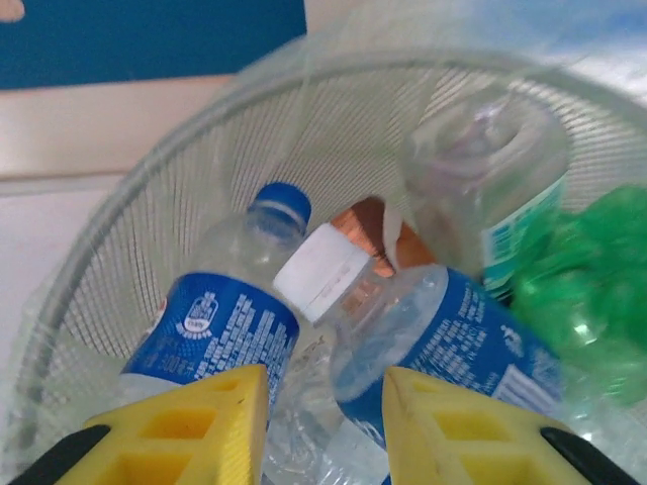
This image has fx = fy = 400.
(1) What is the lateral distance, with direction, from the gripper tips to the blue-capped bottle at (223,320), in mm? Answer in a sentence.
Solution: For the fingers to line up with the blue-capped bottle at (223,320), the hand should shift 34 mm to the left.
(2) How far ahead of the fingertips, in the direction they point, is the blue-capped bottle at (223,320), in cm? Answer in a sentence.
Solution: Along the gripper's pointing direction, the blue-capped bottle at (223,320) lies ahead of the fingertips by 3.8 cm.
